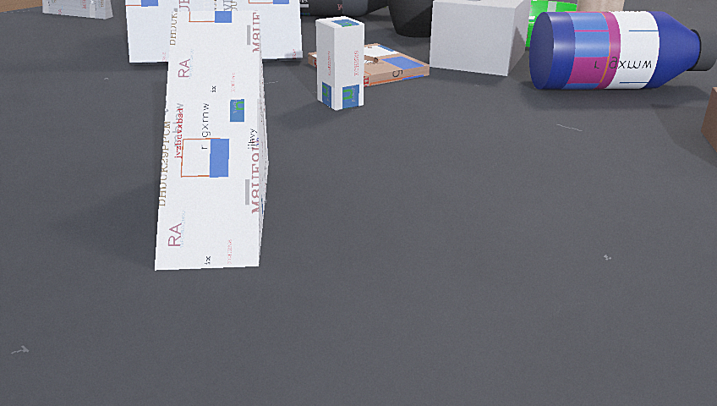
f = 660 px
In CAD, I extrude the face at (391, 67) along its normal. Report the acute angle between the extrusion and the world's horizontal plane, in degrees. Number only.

88

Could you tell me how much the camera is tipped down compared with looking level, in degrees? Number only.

28

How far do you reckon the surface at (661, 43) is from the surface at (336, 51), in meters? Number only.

0.225

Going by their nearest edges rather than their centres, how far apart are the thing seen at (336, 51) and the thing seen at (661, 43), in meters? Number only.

0.131

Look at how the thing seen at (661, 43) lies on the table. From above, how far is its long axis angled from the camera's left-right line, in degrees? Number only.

3

